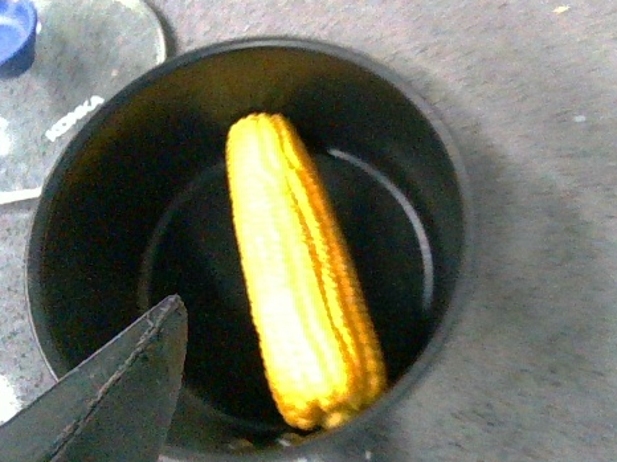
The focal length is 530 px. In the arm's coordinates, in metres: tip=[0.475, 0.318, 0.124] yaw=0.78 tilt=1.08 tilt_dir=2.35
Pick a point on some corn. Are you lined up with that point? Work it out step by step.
Corn: pixel (319, 343)
Where the gripper would land, going straight down: (375, 399)
Gap right in the picture ≈ -0.021 m
Gap up in the picture ≈ 0.025 m
Picture right, in the arm's axes = (cos(yaw), sin(yaw)) = (cos(0.78), sin(0.78)) = (0.711, 0.703)
Picture up, in the arm's axes = (-sin(yaw), cos(yaw)) = (-0.703, 0.711)
Move = gap right × picture right + gap up × picture up = -0.021 × (0.711, 0.703) + 0.025 × (-0.703, 0.711) = (-0.033, 0.003) m
New position = tip + move = (0.475, 0.318) + (-0.033, 0.003) = (0.442, 0.321) m
Length of the move = √((-0.033)² + 0.003²) = 0.033 m
Lined up (within 0.02 m)? 0.033 ≥ 0.02, so no
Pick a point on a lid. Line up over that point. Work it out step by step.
Lid: pixel (7, 117)
Where the gripper would land, going straight down: (375, 399)
Gap right in the picture ≈ -0.225 m
Gap up in the picture ≈ 0.175 m
Picture right, in the arm's axes = (cos(yaw), sin(yaw)) = (cos(0.78), sin(0.78)) = (0.711, 0.703)
Picture up, in the arm's axes = (-sin(yaw), cos(yaw)) = (-0.703, 0.711)
Move = gap right × picture right + gap up × picture up = -0.225 × (0.711, 0.703) + 0.175 × (-0.703, 0.711) = (-0.283, -0.034) m
New position = tip + move = (0.475, 0.318) + (-0.283, -0.034) = (0.192, 0.284) m
Length of the move = √((-0.283)² + (-0.034)²) = 0.285 m
Already lined up (within 0.02 m)? 0.285 ≥ 0.02, so no
